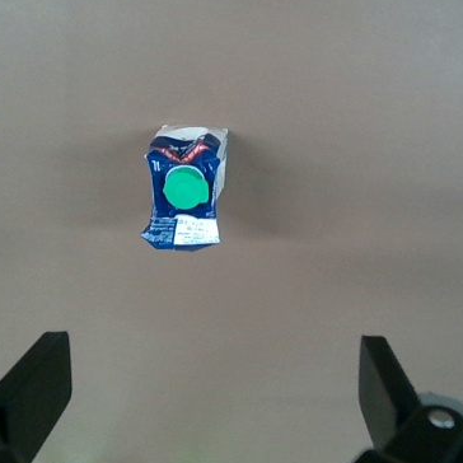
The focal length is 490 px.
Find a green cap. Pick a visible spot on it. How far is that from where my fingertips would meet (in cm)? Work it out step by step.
Where the fingertips would meet: at (219, 347), depth ≈ 16.4 cm
Green cap: at (186, 191), depth ≈ 38.1 cm
Forward = object depth - fingertip depth = 38.1 - 16.4 = 21.7 cm
Right of the fingertips ≈ -4.0 cm
Down from the fingertips ≈ -4.2 cm
Total distance = √(forward² + right² + down²) = √(21.7² + (-4.0)² + (-4.2)²) = 22.5 cm
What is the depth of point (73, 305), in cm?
59.9
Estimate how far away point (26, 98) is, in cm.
54.5
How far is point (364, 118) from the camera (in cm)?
56.9
